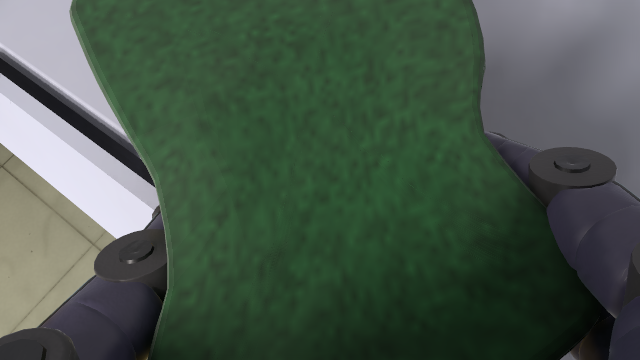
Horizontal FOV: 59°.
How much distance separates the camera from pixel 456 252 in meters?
0.071

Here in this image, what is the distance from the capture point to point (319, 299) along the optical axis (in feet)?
0.235

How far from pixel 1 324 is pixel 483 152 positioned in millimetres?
2079

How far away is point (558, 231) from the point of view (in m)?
0.069

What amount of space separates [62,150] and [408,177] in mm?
134

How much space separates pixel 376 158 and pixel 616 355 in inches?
1.51

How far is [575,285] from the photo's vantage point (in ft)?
0.222

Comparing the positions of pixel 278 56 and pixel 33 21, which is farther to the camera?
pixel 33 21

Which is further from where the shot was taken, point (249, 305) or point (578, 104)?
point (578, 104)

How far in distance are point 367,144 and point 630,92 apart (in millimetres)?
103

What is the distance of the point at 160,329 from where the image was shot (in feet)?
0.235

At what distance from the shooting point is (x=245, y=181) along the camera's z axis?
3.13 inches

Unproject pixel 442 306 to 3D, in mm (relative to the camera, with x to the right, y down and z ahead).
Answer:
(15, 15, 69)

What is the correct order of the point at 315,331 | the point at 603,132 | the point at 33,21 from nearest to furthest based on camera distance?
the point at 315,331, the point at 603,132, the point at 33,21

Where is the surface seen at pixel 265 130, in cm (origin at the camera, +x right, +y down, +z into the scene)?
(-0.8, -0.7, 8.3)

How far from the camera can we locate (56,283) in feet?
6.088

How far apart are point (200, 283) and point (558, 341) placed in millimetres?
44

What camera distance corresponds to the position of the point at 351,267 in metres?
0.073

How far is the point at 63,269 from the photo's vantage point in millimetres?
1876

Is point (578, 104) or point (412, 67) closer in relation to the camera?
point (412, 67)

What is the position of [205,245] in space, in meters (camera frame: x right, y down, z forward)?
(-0.015, 0.009, 0.076)

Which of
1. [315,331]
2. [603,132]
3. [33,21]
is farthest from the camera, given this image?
[33,21]
